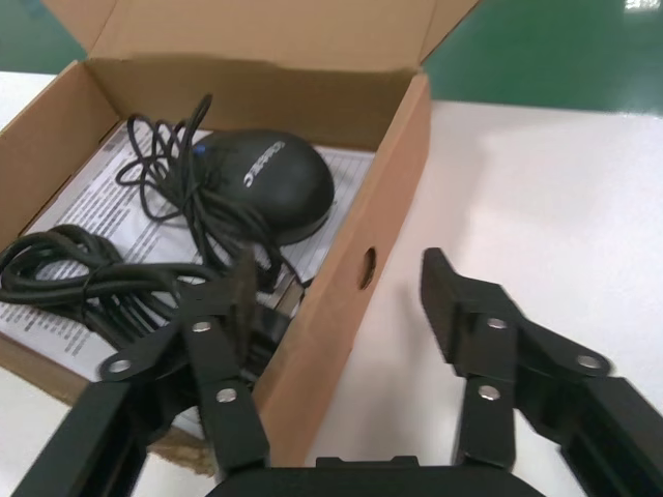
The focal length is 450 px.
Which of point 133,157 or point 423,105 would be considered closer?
point 423,105

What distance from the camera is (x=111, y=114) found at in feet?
0.957

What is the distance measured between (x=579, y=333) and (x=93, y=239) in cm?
22.4

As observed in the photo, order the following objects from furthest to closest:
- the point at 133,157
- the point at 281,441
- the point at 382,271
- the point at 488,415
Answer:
the point at 133,157, the point at 382,271, the point at 281,441, the point at 488,415

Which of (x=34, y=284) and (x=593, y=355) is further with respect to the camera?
(x=34, y=284)

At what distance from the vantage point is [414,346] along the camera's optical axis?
179 mm

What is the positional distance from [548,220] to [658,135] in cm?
6.4

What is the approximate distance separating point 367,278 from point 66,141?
0.214m

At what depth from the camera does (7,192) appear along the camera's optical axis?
24.8 cm

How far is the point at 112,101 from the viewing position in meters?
0.288

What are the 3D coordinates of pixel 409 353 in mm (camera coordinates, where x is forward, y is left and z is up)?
(178, -31, -41)

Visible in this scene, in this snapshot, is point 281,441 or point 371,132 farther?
point 371,132

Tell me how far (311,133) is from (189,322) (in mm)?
154

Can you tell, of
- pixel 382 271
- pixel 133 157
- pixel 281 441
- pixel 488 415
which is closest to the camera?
pixel 488 415

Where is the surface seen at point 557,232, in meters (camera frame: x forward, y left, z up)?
(0.189, -0.093, 0.007)

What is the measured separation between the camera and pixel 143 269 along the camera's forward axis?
184 millimetres

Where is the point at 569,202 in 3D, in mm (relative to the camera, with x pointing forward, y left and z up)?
(195, -101, 20)

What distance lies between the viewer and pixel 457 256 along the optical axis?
194 millimetres

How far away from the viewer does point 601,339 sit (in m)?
0.165

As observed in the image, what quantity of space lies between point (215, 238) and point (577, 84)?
7.59 inches

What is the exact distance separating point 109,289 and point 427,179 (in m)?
0.152

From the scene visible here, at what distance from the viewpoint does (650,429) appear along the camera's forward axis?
0.262 ft

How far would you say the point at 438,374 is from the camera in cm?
17.1
